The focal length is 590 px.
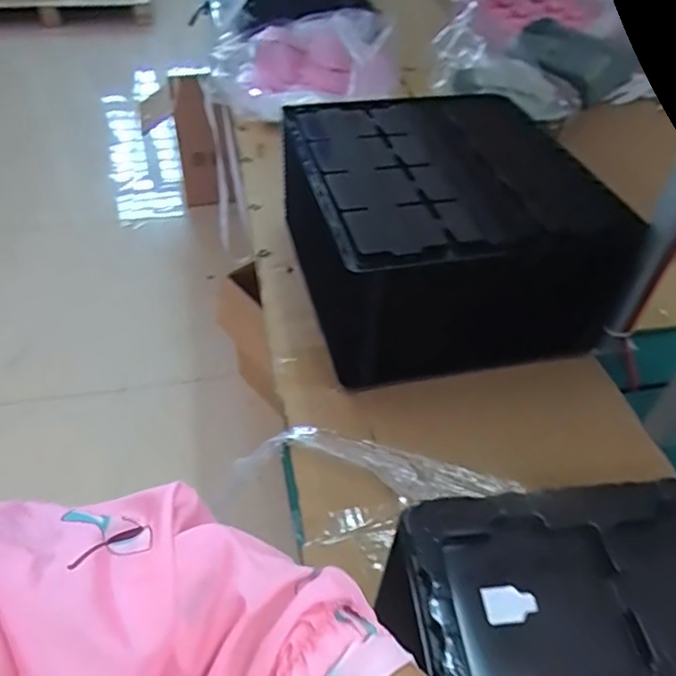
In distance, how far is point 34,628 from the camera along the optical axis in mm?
177

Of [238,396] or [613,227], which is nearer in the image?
[613,227]

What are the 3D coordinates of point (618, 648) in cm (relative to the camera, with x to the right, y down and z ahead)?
(14.8, 16.4, 31.4)

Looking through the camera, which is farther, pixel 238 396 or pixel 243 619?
pixel 238 396

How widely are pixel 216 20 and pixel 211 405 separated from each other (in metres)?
1.18

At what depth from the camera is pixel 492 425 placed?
2.259 feet

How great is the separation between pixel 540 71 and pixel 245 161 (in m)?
0.68

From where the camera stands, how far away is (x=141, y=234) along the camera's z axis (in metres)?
2.64

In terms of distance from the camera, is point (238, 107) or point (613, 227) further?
point (238, 107)

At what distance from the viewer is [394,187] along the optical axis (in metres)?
0.69

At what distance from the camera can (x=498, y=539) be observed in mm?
352

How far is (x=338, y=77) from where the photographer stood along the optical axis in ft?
4.62

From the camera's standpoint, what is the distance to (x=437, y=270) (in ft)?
1.98

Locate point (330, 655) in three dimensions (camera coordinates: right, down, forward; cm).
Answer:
(-0.3, 10.4, 19.5)

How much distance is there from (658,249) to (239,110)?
884mm

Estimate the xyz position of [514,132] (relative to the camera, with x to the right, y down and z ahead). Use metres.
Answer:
(0.245, -0.286, 0.827)

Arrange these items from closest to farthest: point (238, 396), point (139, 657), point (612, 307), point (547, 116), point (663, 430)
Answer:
point (139, 657) → point (663, 430) → point (612, 307) → point (547, 116) → point (238, 396)

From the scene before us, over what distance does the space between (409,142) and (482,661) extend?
0.65 metres

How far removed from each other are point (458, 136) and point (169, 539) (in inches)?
28.09

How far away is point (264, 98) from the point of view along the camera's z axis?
1.21 m

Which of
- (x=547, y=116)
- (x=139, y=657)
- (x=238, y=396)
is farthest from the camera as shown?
(x=238, y=396)

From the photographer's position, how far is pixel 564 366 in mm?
713

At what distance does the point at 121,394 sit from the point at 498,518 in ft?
4.90
